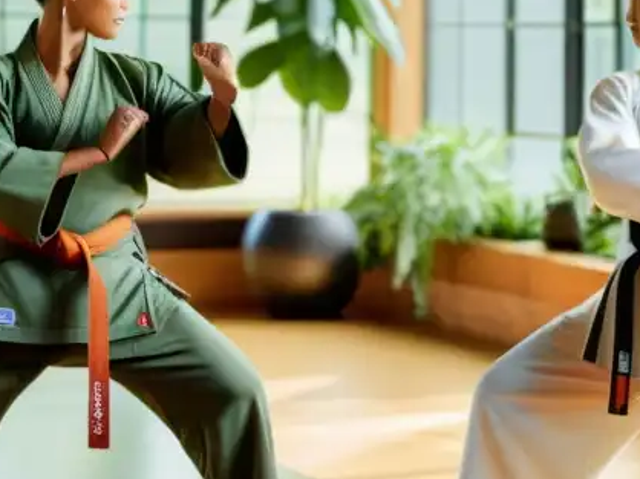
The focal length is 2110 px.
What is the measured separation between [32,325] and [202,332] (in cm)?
30

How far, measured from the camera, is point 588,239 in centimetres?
699

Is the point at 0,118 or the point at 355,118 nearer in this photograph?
the point at 0,118

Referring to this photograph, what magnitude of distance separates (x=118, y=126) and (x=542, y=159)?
173 inches

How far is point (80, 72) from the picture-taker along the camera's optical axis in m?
3.70

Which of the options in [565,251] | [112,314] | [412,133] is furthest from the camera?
[412,133]

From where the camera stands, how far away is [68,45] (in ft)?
12.1

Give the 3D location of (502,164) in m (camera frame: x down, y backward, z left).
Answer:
(-0.28, -7.79, -0.67)

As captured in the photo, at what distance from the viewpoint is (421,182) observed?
7.51 metres

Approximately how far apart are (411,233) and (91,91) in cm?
385

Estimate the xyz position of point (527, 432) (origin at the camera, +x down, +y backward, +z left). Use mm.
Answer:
(344, -3798, -371)

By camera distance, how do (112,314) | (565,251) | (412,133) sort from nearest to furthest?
(112,314), (565,251), (412,133)

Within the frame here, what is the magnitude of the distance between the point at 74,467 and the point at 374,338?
239 centimetres

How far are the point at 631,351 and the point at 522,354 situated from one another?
0.24 metres

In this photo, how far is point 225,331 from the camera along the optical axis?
7.50 meters

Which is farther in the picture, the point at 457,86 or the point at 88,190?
the point at 457,86

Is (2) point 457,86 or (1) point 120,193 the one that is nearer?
(1) point 120,193

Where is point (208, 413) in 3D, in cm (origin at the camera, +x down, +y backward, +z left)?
(30, -369, 19)

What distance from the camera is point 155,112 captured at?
3.76 m

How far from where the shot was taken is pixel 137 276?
3.66 metres

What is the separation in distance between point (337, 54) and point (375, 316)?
1023mm

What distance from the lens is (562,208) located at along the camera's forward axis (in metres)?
7.04

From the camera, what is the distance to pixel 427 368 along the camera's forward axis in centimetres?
671
